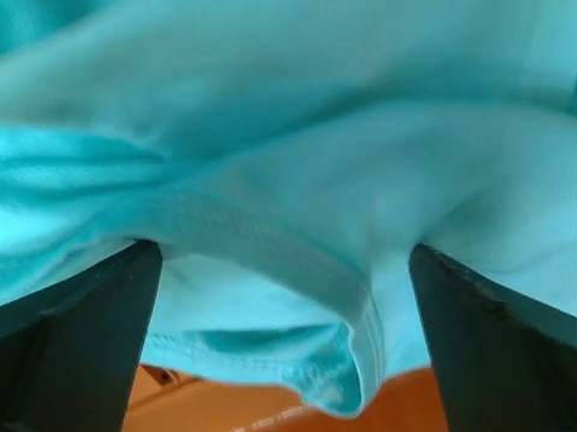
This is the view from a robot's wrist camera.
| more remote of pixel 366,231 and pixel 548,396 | Pixel 366,231. |
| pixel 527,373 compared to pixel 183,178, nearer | Pixel 527,373. |
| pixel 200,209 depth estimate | 12.8 cm. |
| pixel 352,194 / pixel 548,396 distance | 7.3 cm. |
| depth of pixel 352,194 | 13.4 cm. |
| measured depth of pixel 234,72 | 11.4 cm. |
